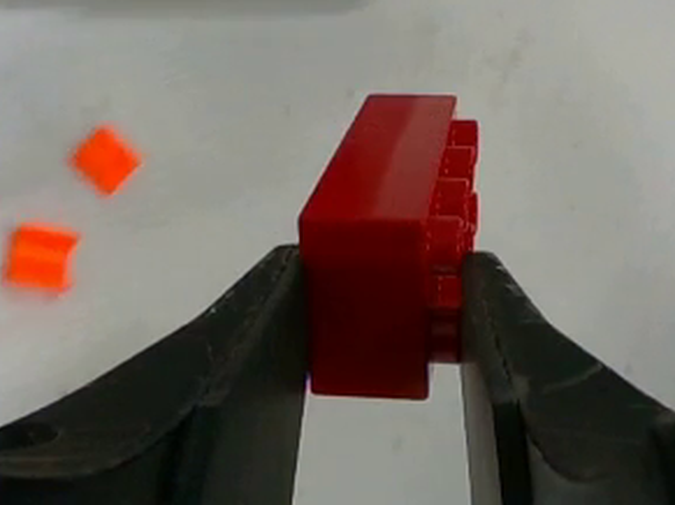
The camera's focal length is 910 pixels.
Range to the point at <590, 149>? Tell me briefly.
I'd estimate 17.3 inches.
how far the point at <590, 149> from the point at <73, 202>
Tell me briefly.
It comes to 10.4 inches.
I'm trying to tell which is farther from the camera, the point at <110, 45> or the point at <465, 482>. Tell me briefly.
Probably the point at <465, 482>.
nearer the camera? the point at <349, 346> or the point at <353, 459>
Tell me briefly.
The point at <349, 346> is closer to the camera.
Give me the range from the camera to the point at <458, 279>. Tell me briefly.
5.7 inches.
